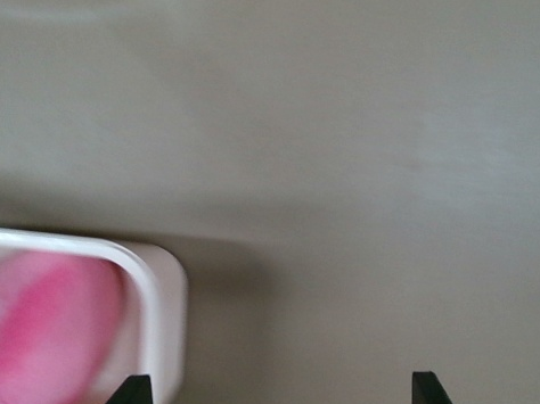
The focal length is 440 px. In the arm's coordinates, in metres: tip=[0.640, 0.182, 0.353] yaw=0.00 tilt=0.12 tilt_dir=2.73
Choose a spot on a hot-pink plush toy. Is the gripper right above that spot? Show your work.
Hot-pink plush toy: at (32, 329)
Spot straight below the gripper: (335, 250)
Gap right in the image ≈ -0.269 m
Gap up in the image ≈ -0.052 m
Image right, in the arm's axes = (cos(yaw), sin(yaw)) = (cos(0.00), sin(0.00)) = (1.000, 0.000)
Image up, in the arm's axes = (-sin(yaw), cos(yaw)) = (0.000, 1.000)
Move = gap right * image right + gap up * image up = -0.269 * (1.000, 0.000) + (-0.052) * (0.000, 1.000) = (-0.269, -0.052) m
New position = tip + move = (0.640, 0.182) + (-0.269, -0.052) = (0.371, 0.130) m
Length of the move = sqrt((-0.269)^2 + (-0.052)^2) = 0.274 m
Lined up (within 0.02 m)? 0.274 >= 0.02, so no
